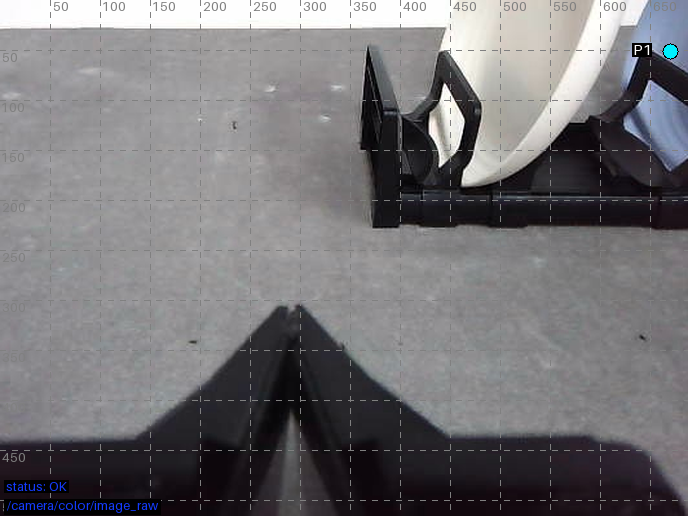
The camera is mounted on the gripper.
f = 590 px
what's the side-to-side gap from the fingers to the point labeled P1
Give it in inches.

10.5 inches to the right

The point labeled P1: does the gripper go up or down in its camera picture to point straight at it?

up

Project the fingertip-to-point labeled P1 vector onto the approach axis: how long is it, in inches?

12.6 inches

